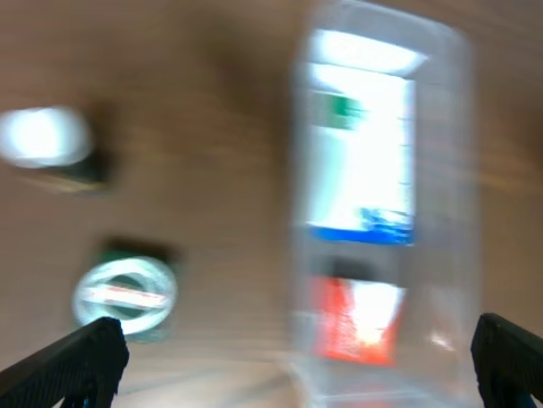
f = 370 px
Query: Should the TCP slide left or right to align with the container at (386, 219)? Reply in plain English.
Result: I'd say right.
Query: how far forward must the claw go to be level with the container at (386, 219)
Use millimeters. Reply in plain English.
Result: I'd say 233 mm.
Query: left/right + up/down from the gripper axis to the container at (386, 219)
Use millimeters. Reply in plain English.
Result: Move 90 mm right and 92 mm down.
